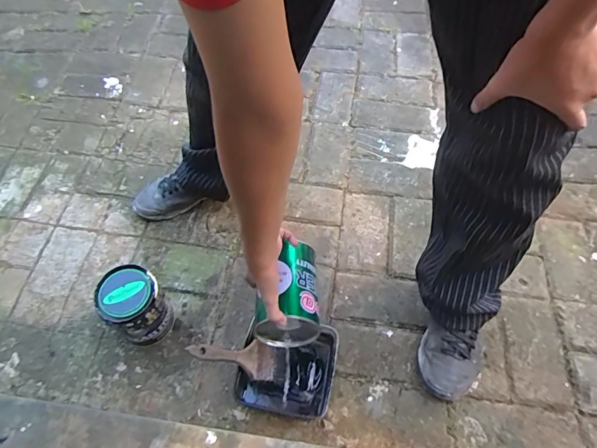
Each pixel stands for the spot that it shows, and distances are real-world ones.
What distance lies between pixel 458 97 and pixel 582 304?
1.962 ft

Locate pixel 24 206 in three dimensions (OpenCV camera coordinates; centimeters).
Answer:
(-64.4, -4.1, 98.1)

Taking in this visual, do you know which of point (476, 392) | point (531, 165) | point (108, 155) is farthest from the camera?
point (108, 155)

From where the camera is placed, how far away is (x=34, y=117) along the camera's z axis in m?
1.153

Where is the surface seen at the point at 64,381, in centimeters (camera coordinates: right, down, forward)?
(-42.8, 28.8, 76.5)

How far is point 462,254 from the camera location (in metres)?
0.673

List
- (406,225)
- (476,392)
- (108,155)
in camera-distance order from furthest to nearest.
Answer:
(108,155) > (406,225) > (476,392)

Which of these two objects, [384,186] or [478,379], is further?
[384,186]

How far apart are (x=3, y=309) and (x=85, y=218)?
0.821 ft

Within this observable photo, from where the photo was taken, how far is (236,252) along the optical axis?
0.929 meters

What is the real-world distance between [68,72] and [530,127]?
1282 mm

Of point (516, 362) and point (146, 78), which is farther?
point (146, 78)

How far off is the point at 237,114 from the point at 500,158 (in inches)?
12.97

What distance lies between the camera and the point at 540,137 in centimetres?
47.4

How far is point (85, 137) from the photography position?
111.8cm

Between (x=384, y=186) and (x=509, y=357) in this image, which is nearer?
(x=509, y=357)

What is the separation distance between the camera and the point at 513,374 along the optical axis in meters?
0.795

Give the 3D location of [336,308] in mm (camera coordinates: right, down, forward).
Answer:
(74, 167, 866)

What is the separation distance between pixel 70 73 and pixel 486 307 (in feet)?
4.182

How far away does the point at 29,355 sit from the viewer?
79.3 cm

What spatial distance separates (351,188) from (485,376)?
48.0 centimetres

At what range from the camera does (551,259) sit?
947 mm

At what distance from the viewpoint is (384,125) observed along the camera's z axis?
3.807ft
